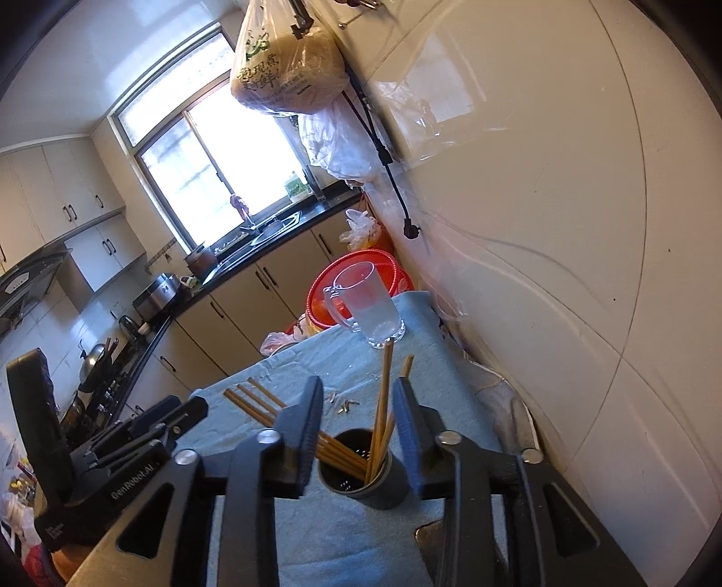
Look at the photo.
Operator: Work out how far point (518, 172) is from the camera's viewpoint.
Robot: The distance between the lens and point (518, 172) is 19.1 cm.
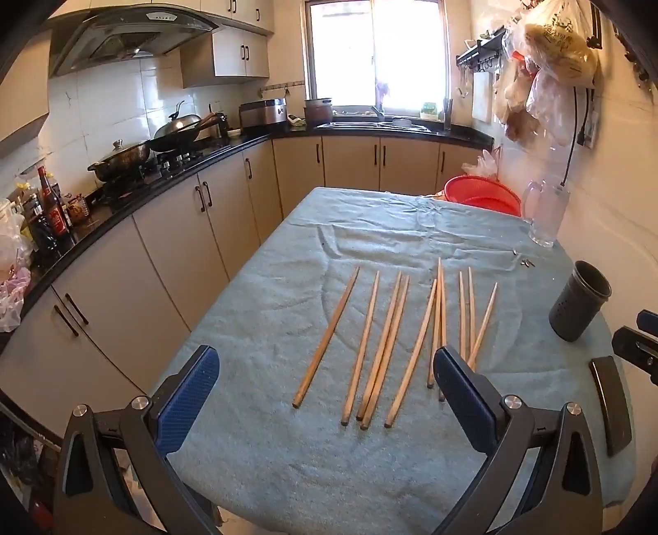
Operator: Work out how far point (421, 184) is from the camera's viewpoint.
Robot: The distance between the lens and point (421, 184) is 145.7 cm.
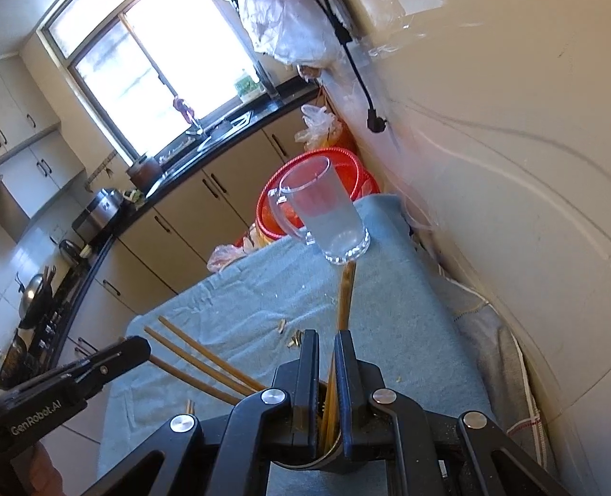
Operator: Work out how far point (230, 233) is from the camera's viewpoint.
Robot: The distance between the lens and point (230, 233) is 165.1 cm.
